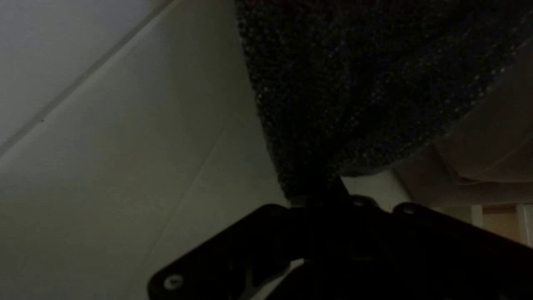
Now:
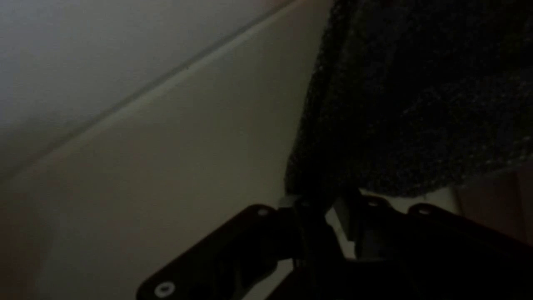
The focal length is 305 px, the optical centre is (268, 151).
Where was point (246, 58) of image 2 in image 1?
[115, 93]
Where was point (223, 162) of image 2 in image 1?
[124, 208]
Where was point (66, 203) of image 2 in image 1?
out of view
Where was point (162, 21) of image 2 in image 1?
out of view
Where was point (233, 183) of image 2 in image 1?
[144, 225]
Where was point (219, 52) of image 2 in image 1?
[79, 95]
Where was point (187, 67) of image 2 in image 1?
[43, 122]
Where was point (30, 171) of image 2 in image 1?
out of view
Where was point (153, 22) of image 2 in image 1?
out of view
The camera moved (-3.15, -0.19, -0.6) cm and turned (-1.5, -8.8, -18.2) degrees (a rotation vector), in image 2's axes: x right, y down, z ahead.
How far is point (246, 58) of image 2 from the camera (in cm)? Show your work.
Same point in image 1: (115, 93)
Lens distortion: small
Corrected for the turn = (115, 93) rotated by (1.5, 8.8, 18.2) degrees = (193, 53)
Disparity in x = 193 - 246 = -53 px
Pixels from centre = 193 - 268 = -75 px
Depth = (focal length * move right - pixels from centre * move ahead) / disparity = (305 * (-3.15) - (-75) * (-0.6)) / (-53) = (-960.75 - 45) / (-53) = -1005.75 / (-53) = 19.0 cm
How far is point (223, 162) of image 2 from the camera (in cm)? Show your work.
Same point in image 1: (124, 208)
Lens distortion: small
Corrected for the turn = (124, 208) rotated by (1.5, 8.8, 18.2) degrees = (169, 159)
Disparity in x = 169 - 223 = -54 px
Pixels from centre = 169 - 268 = -99 px
Depth = (focal length * move right - pixels from centre * move ahead) / disparity = (305 * (-3.15) - (-99) * (-0.6)) / (-54) = (-960.75 - 59.4) / (-54) = -1020.15 / (-54) = 18.9 cm
